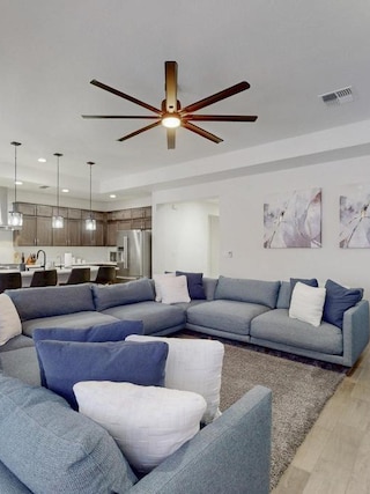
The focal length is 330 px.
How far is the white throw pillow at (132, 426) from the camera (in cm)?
97.7
